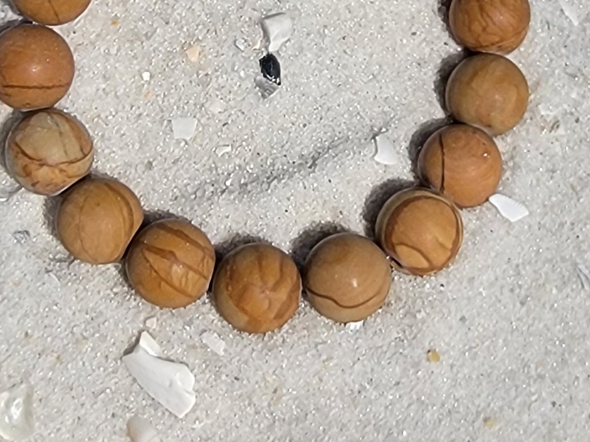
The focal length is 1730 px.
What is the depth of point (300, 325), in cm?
24.4
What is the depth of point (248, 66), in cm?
25.0
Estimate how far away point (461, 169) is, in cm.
24.1
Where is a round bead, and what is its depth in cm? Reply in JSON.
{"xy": [346, 277], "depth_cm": 23.6}
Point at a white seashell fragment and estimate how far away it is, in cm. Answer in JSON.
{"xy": [161, 376], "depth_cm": 23.8}
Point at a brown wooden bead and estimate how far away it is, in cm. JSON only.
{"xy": [170, 263], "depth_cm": 23.3}
